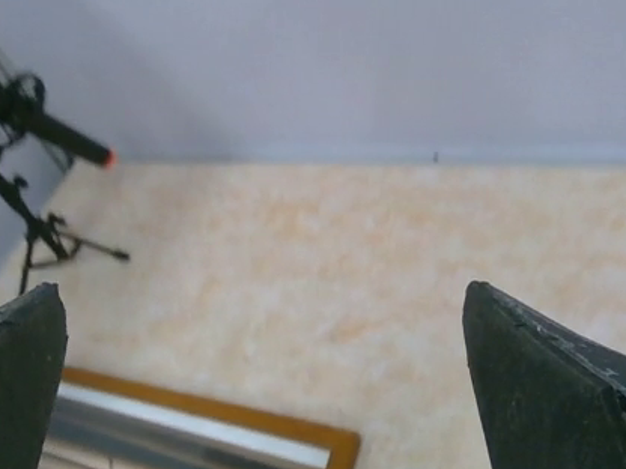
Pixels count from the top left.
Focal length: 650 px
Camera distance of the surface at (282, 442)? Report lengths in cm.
roughly 65 cm
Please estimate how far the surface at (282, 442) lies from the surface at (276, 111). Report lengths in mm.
roughly 446 mm
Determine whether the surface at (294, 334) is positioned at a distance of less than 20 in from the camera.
no
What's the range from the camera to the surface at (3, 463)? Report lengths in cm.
roughly 11 cm
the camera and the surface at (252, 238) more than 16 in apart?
yes
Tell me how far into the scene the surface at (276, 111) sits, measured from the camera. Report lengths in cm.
roughly 89 cm
